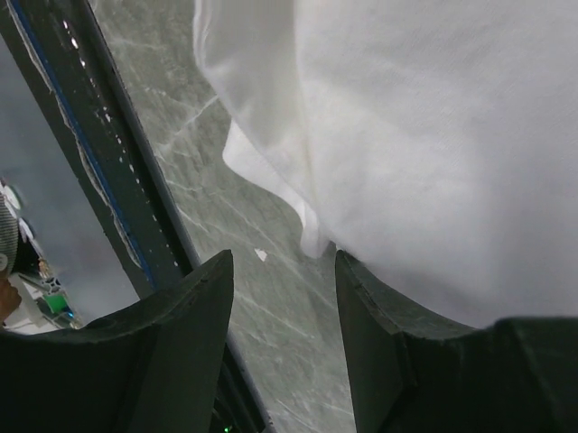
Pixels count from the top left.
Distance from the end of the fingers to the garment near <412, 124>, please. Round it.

The gap from the gripper tips to the garment near <412, 124> is around 7cm.

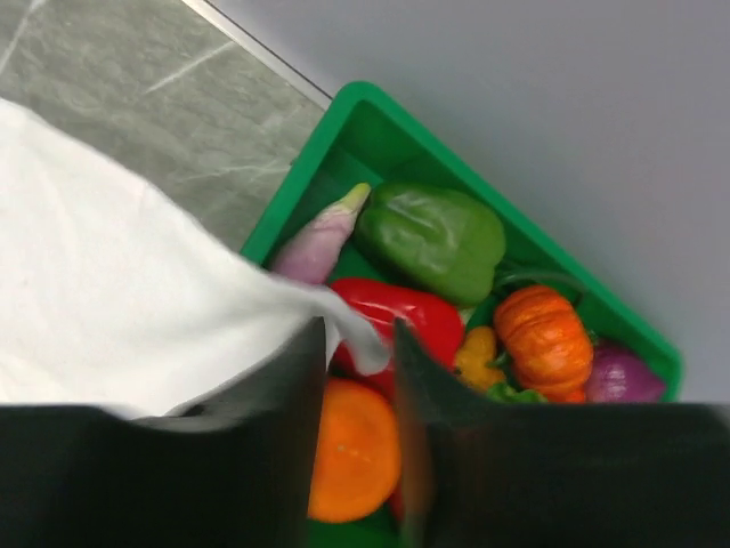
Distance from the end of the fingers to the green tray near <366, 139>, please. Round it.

The gap from the gripper tips to the green tray is around 16cm.

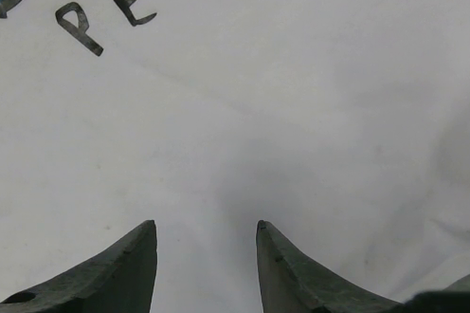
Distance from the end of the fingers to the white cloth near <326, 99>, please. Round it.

The gap from the gripper tips to the white cloth is around 11cm.

